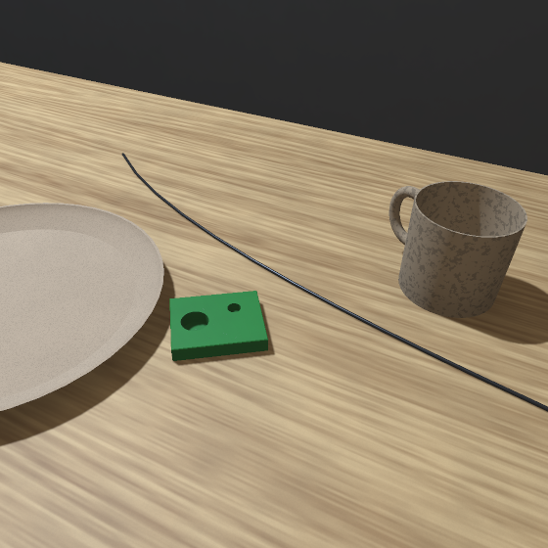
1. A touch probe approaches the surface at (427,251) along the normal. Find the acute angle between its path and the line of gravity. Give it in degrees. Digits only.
89
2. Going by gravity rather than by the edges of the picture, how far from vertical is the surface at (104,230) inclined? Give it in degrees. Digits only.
61
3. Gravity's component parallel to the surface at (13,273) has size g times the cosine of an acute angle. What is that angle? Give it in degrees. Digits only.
90
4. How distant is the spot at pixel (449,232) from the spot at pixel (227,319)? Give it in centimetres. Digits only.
18.1
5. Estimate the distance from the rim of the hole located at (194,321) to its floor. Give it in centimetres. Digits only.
1.1
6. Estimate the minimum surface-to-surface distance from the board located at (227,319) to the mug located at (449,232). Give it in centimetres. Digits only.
12.9
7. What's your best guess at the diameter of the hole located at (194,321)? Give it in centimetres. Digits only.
2.2
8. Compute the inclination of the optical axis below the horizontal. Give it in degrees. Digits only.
38
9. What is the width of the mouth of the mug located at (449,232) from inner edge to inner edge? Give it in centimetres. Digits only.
8.4
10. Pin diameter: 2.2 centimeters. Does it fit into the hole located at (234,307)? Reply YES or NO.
NO
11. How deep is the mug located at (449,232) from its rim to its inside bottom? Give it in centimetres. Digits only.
7.4
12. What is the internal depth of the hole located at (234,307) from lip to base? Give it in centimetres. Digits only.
0.6
